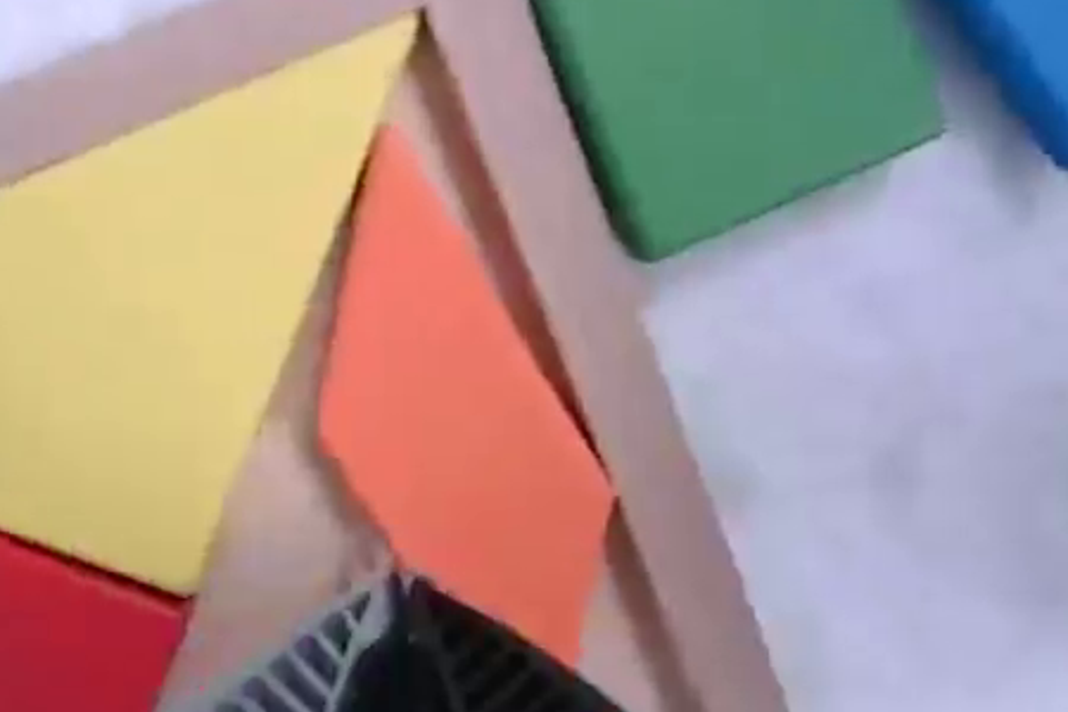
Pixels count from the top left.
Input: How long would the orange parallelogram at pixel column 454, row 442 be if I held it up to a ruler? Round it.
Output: It comes to about 0.05 m.
